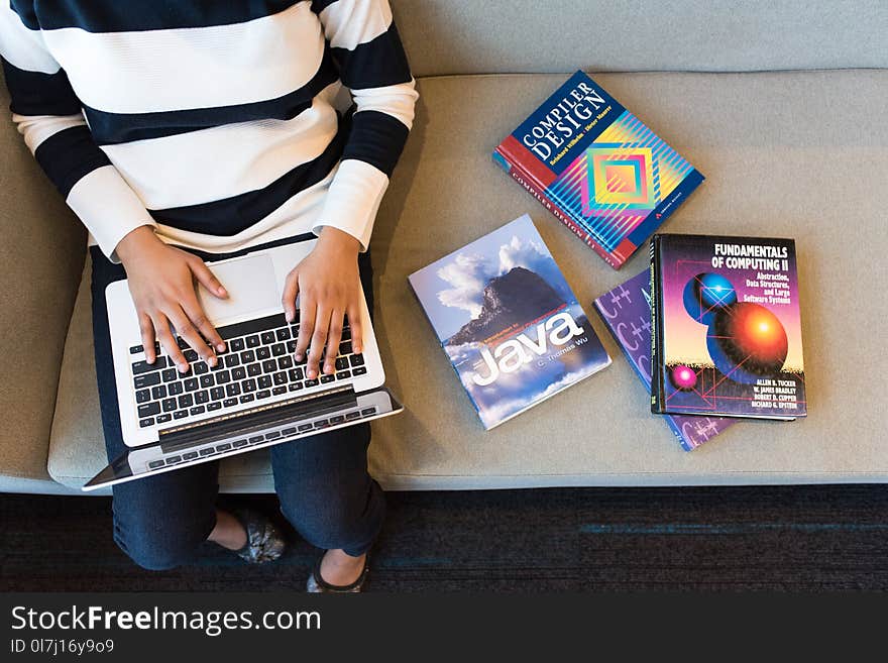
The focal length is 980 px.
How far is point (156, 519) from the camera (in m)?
1.261
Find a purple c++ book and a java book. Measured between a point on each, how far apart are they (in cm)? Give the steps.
Purple c++ book: pixel (638, 351), depth ~ 132.4 cm
Java book: pixel (509, 322), depth ~ 132.8 cm
Gap in the image plane ~ 17.9 cm
Depth gap = 132.8 - 132.4 = 0.4 cm
Distance = sqrt(gap in the image plane**2 + depth gap**2) = sqrt(17.9**2 + 0.4**2) = 17.9 cm
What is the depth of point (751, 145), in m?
1.419
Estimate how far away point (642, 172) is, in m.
1.382
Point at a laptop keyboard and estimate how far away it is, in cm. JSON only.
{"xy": [232, 371], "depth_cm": 119.9}
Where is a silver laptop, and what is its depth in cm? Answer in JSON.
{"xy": [237, 378], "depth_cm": 119.7}
